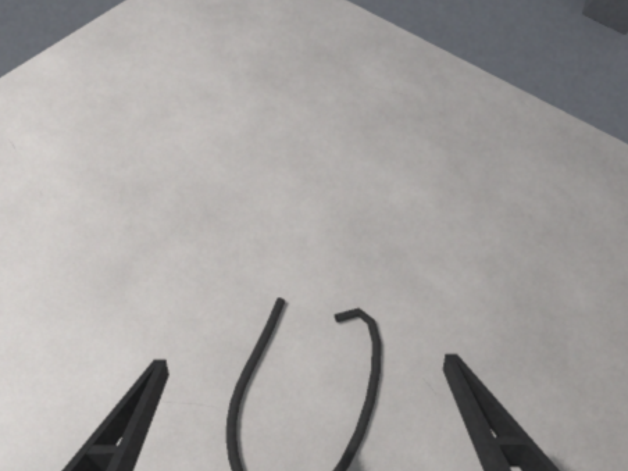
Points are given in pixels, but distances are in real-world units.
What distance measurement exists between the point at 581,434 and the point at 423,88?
29.0 centimetres

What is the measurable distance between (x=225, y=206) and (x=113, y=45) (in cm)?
16.9

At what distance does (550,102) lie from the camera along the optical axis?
1767mm

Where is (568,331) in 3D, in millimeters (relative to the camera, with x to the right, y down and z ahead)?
(170, 64, 282)

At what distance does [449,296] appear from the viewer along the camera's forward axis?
27.6 centimetres

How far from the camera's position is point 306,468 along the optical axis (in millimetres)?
206

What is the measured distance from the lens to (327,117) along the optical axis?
0.337 m

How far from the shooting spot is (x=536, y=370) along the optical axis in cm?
26.2

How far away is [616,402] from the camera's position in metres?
0.262

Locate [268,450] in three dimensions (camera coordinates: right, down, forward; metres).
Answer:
(-0.023, 0.108, 0.207)

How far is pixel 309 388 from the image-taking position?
0.227 metres

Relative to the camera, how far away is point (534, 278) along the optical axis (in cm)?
29.8

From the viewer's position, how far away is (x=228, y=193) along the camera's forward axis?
11.04 inches

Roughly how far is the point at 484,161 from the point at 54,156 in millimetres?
315

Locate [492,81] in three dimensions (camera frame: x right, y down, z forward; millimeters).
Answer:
(171, -147, 411)
